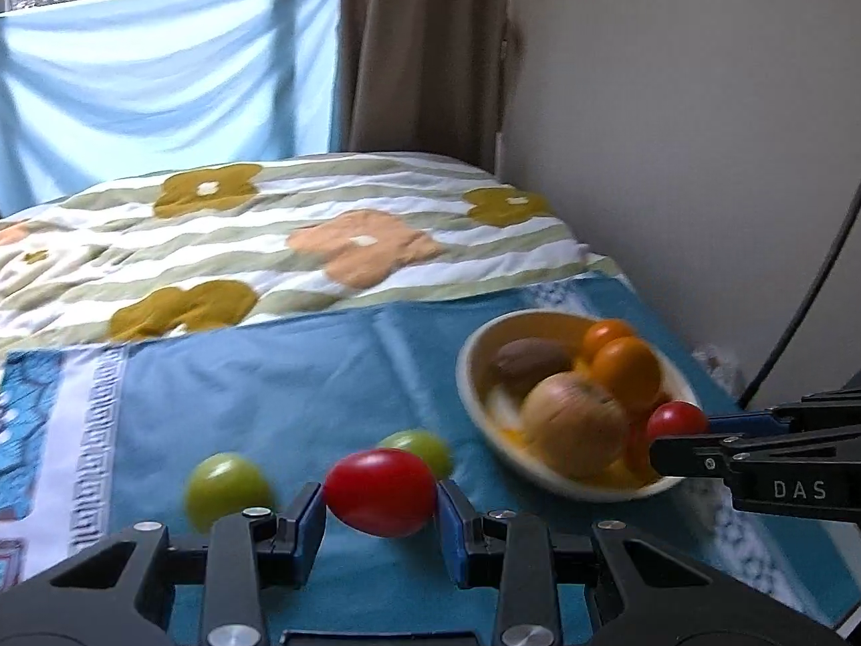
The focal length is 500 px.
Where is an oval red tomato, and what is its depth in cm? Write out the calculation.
Location: (380, 491)
Opposite edges: (379, 449), (379, 537)
Apparent size = 537 - 449 = 88 px
Real size ≈ 2.7 cm
Distance from the camera = focal length * real size / apparent size = 500 * 2.7 / 88 = 15.3 cm
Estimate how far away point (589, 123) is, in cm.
108.2
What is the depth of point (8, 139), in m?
1.131
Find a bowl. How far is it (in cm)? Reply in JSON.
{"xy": [472, 378], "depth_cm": 37.1}
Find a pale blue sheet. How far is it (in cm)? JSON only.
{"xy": [143, 72], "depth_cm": 119.8}
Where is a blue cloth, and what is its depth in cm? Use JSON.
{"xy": [270, 386], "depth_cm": 39.1}
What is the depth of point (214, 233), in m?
0.965
